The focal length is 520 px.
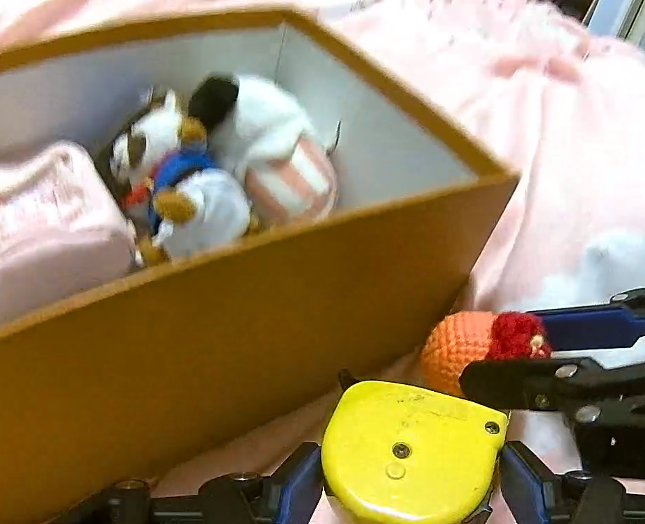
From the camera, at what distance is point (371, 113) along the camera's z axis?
30.0 centimetres

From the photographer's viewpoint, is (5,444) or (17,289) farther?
(17,289)

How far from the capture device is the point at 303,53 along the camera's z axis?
0.343 m

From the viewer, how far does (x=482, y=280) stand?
25.8 centimetres

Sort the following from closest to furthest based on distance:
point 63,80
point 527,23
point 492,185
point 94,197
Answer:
point 492,185 → point 94,197 → point 63,80 → point 527,23

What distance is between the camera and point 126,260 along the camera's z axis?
10.06 inches

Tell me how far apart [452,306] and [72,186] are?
216 millimetres

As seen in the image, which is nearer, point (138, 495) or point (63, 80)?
point (138, 495)

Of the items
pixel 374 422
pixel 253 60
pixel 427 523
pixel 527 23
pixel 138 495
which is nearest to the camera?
pixel 138 495

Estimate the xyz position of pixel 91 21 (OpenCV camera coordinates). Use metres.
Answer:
(-0.267, -0.272, 0.497)

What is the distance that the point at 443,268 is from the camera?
0.243 m

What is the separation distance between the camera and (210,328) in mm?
174

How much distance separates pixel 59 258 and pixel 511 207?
23.4 centimetres

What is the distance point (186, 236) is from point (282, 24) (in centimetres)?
17.4

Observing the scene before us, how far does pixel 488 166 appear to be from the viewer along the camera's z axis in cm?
23.4

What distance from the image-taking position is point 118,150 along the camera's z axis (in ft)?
0.973

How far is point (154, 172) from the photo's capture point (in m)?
0.290

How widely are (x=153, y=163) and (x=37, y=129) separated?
9.0cm

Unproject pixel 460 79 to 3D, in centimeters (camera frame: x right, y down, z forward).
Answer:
(10.3, -14.6, 38.2)

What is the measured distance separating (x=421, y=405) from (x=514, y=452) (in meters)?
0.032

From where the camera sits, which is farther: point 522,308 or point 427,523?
point 522,308

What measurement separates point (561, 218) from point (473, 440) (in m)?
0.160

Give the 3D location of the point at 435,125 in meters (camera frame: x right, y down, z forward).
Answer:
(0.056, -0.072, 0.258)
